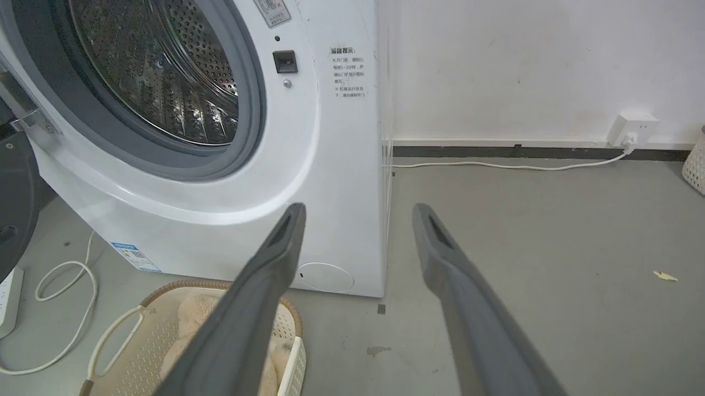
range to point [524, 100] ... 75.0 centimetres
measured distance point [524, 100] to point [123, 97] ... 93.9 centimetres
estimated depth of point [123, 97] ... 44.8 centimetres
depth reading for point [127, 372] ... 41.4 centimetres
